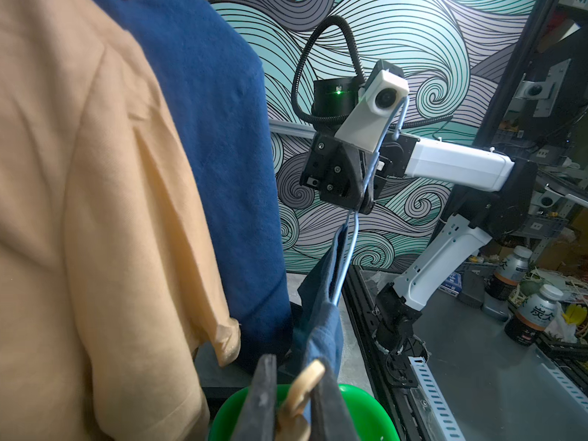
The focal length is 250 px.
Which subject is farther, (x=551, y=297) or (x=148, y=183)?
(x=551, y=297)

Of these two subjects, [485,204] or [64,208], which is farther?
[485,204]

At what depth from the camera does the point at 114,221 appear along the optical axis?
0.090 m

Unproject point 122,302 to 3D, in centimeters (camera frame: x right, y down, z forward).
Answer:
(-7.0, 3.1, 10.0)

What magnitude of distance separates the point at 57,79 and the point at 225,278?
14.9 centimetres

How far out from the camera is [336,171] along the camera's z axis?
0.287 metres

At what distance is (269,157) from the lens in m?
0.179

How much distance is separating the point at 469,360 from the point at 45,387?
0.777 meters

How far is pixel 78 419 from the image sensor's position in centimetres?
11.4

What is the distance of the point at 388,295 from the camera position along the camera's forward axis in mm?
564

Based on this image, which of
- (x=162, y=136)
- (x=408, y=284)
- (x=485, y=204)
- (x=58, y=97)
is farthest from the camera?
(x=408, y=284)

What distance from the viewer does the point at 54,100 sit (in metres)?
0.073

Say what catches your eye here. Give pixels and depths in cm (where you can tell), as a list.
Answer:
- blue t-shirt [318, 332]
- pastel-orange clothespin [300, 397]: 7.1 cm

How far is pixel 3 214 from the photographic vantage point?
0.074m

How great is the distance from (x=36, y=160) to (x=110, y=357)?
0.080 m

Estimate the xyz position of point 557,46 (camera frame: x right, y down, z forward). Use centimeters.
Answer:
(62.3, -38.5, 60.1)

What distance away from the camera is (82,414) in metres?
0.115

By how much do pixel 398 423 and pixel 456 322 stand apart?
381 millimetres
